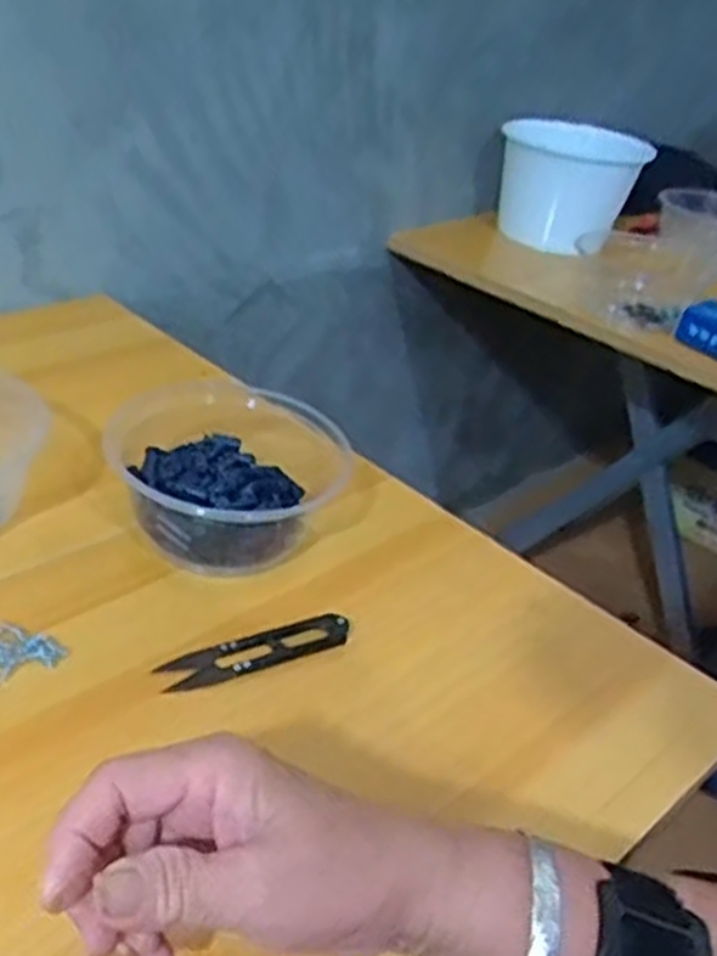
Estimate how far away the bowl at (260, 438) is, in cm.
55.4
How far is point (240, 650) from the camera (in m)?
0.457
